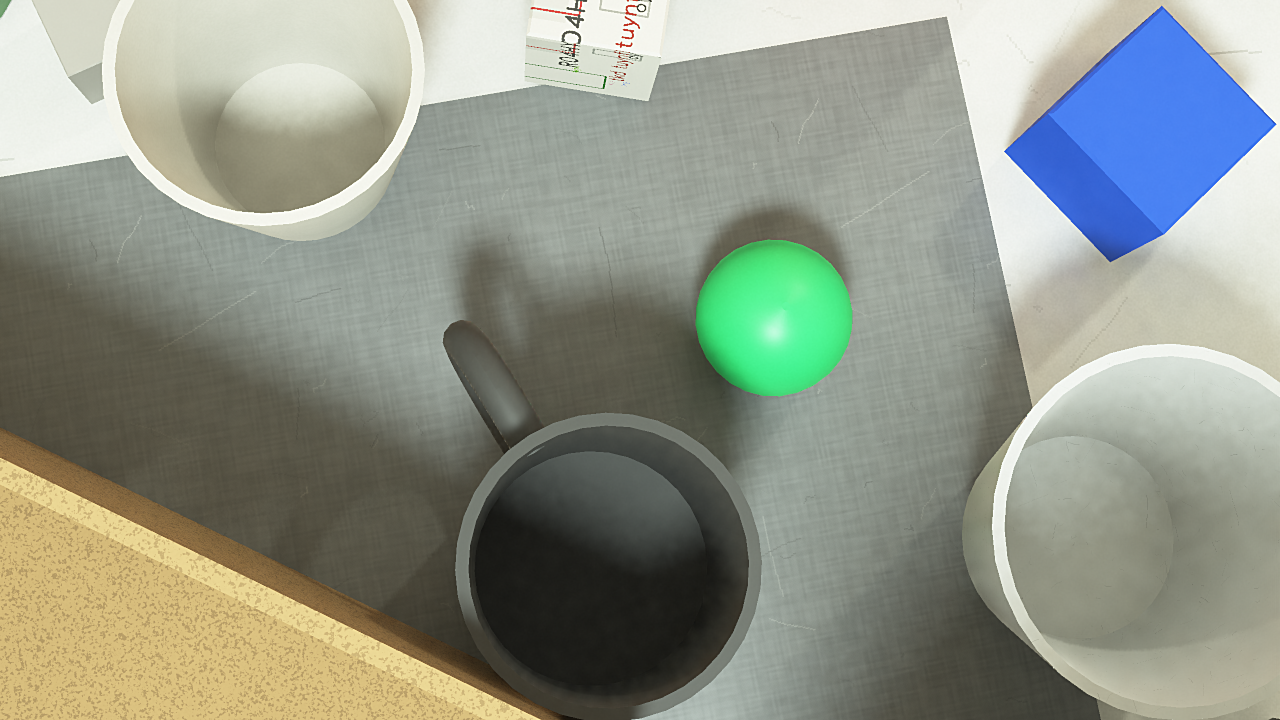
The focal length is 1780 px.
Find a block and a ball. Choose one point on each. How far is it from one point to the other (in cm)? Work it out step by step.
Block: at (1140, 137), depth ~ 47.9 cm
Ball: at (774, 317), depth ~ 46.7 cm
Gap across the image ~ 11.0 cm
Depth gap = 47.9 - 46.7 = 1.2 cm
Distance = sqrt(gap across the image**2 + depth gap**2) = sqrt(11.0**2 + 1.2**2) = 11.1 cm
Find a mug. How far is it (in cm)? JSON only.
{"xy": [599, 553], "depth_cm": 49.4}
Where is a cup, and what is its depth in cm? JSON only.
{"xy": [266, 105], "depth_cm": 50.2}
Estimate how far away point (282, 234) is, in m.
0.465
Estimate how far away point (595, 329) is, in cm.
50.6
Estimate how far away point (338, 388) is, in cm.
49.8
